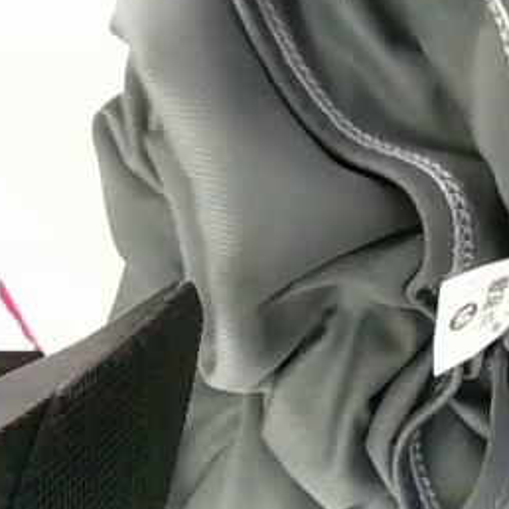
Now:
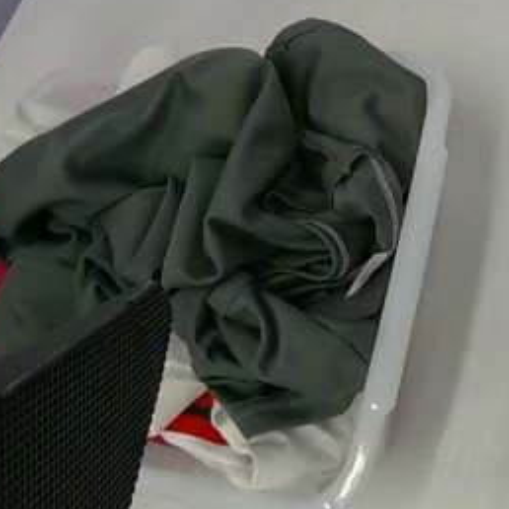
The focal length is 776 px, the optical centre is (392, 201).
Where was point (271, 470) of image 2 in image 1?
out of view
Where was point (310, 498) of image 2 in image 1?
out of view
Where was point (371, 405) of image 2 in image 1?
out of view
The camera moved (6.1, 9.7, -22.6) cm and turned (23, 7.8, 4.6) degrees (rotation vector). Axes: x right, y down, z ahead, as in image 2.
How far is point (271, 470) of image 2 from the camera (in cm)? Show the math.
In image 1: out of view, so can't triangulate
Depth ~ 36.6 cm
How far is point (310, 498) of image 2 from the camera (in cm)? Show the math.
In image 1: out of view, so can't triangulate
Depth ~ 35.7 cm
